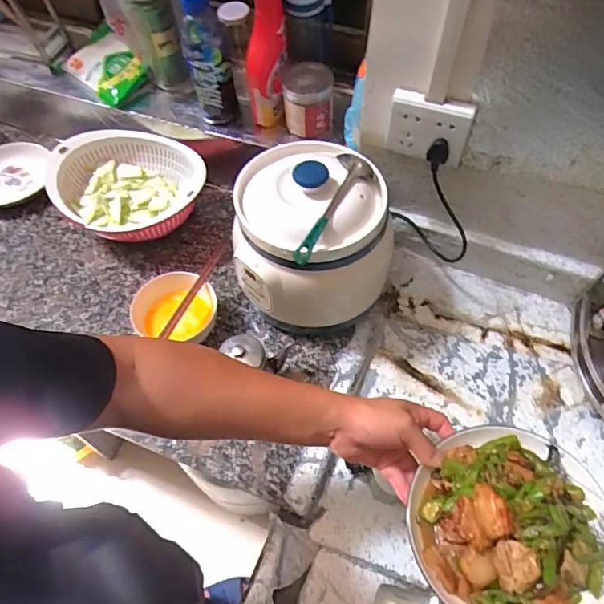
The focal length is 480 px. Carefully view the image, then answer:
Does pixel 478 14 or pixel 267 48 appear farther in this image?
pixel 267 48

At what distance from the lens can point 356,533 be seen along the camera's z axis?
0.619m

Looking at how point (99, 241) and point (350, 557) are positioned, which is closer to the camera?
point (350, 557)

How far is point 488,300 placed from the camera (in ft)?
2.641

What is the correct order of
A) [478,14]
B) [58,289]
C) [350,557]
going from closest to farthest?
1. [478,14]
2. [350,557]
3. [58,289]

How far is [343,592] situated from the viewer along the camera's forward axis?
0.565 meters

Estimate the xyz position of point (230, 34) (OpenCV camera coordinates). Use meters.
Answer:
(-0.116, -0.436, 0.784)

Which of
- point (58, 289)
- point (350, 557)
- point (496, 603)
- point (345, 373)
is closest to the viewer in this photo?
point (496, 603)

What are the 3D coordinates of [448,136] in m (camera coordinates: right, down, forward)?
(0.195, -0.219, 0.637)

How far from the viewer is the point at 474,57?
565 millimetres

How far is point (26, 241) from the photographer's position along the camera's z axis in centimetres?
85.9

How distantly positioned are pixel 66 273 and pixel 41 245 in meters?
0.091

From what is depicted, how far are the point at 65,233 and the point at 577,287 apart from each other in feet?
2.878

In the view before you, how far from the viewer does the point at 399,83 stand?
2.030 ft

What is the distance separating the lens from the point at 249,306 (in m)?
0.791

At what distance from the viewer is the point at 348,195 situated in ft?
2.046

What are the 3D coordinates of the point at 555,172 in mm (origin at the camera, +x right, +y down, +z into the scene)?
(341, -174, 644)

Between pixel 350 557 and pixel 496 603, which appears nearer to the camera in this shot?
pixel 496 603

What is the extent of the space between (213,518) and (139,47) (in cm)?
114.4

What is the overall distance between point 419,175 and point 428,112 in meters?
0.110

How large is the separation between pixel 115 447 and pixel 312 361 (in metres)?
0.912

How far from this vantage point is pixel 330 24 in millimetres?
779

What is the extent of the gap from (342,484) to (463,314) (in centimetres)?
34.3
